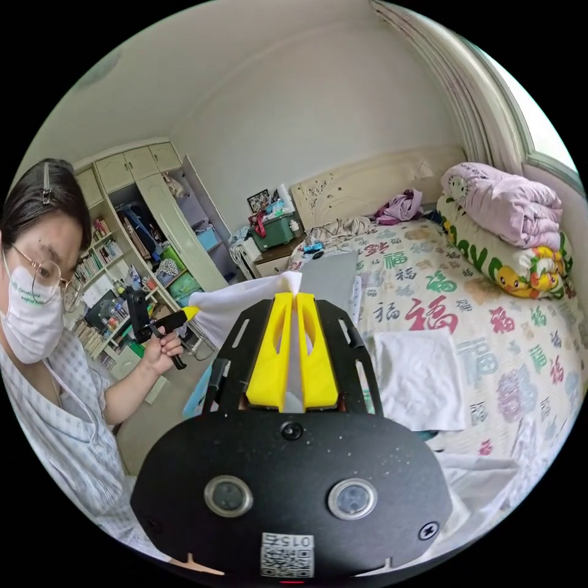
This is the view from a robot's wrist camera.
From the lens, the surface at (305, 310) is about 10.4 centimetres away.
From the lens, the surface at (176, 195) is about 179.0 centimetres away.
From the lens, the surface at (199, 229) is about 217.0 centimetres away.
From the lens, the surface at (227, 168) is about 165.0 centimetres away.
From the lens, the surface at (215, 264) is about 246.3 centimetres away.
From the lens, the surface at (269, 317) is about 9.6 centimetres away.
